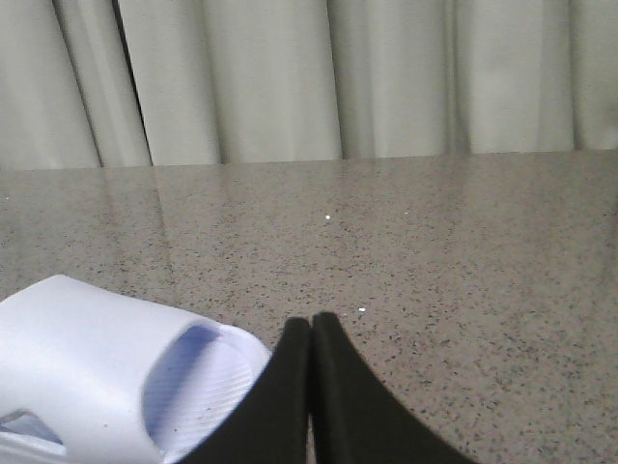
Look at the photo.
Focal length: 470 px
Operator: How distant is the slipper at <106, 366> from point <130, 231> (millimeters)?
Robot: 273
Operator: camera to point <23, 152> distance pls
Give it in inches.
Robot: 27.1
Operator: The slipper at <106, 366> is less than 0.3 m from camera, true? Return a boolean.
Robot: true
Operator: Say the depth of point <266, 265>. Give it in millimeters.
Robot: 362
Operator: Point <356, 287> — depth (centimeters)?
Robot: 32.3
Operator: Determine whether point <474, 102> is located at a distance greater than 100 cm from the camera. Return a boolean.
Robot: false
